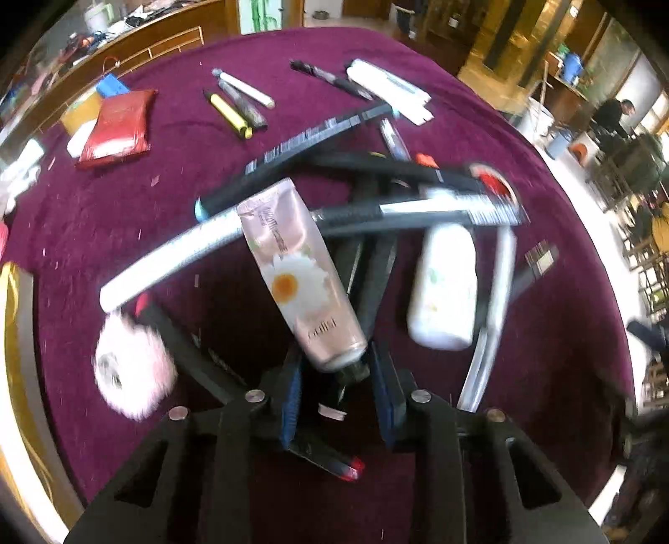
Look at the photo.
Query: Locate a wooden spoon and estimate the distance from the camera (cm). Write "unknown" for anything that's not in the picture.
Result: unknown
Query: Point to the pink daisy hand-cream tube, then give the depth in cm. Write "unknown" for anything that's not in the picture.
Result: (300, 272), 10 centimeters
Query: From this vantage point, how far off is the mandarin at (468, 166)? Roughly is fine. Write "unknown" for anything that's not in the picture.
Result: unknown
